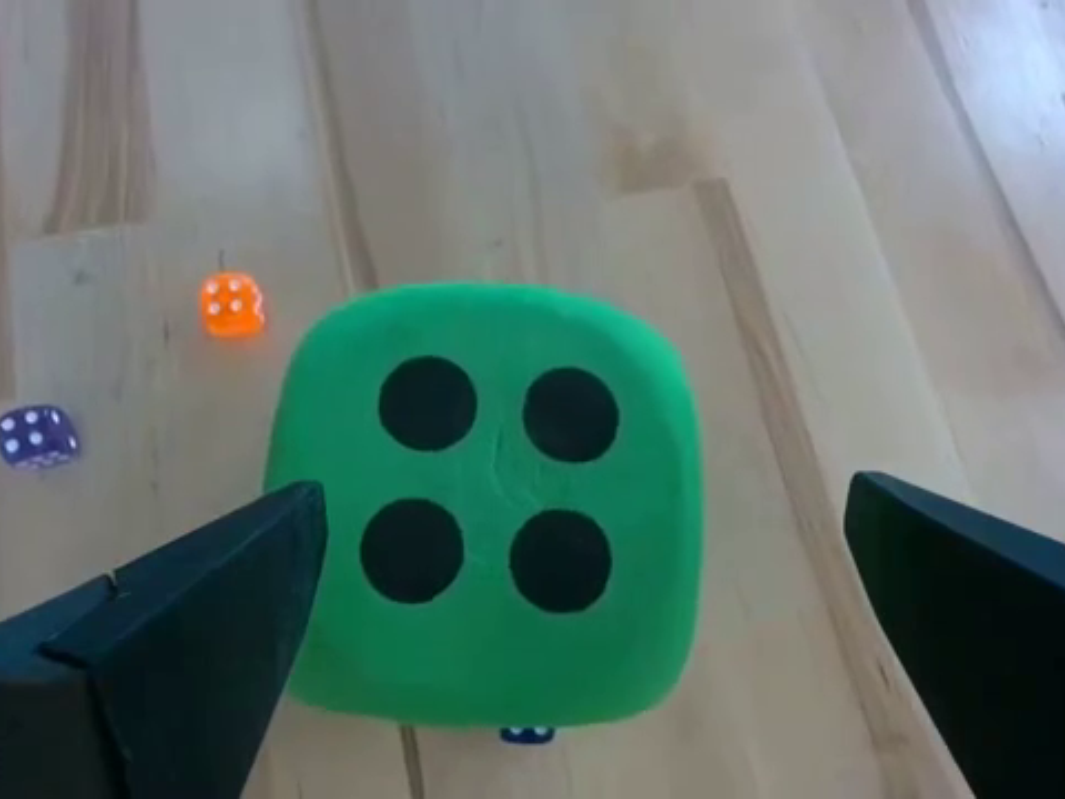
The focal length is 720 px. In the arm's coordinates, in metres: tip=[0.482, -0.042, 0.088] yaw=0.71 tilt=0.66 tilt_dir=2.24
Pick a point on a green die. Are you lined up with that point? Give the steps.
Green die: at (487, 420)
Where the gripper would land if it went straight down: (594, 528)
Gap right in the picture ≈ -0.019 m
Gap up in the picture ≈ 0.019 m
Picture right, in the arm's axes = (cos(yaw), sin(yaw)) = (cos(0.71), sin(0.71)) = (0.758, 0.652)
Picture up, in the arm's axes = (-sin(yaw), cos(yaw)) = (-0.652, 0.758)
Move = gap right × picture right + gap up × picture up = -0.019 × (0.758, 0.652) + 0.019 × (-0.652, 0.758) = (-0.027, 0.002) m
Goal = tip + move = (0.482, -0.042) + (-0.027, 0.002) = (0.455, -0.040) m
Length of the move = √((-0.027)² + 0.002²) = 0.027 m
Lined up (within 0.02 m)? 0.027 ≥ 0.02, so no
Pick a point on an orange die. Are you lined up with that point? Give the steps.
Orange die: at (231, 296)
Where the gripper would land if it went straight down: (594, 528)
Gap right in the picture ≈ -0.092 m
Gap up in the picture ≈ 0.070 m
Picture right, in the arm's axes = (cos(yaw), sin(yaw)) = (cos(0.71), sin(0.71)) = (0.758, 0.652)
Picture up, in the arm's axes = (-sin(yaw), cos(yaw)) = (-0.652, 0.758)
Move = gap right × picture right + gap up × picture up = -0.092 × (0.758, 0.652) + 0.070 × (-0.652, 0.758) = (-0.115, -0.007) m
Goal = tip + move = (0.482, -0.042) + (-0.115, -0.007) = (0.367, -0.049) m
Length of the move = √((-0.115)² + (-0.007)²) = 0.115 m
Lined up (within 0.02 m)? 0.115 ≥ 0.02, so no
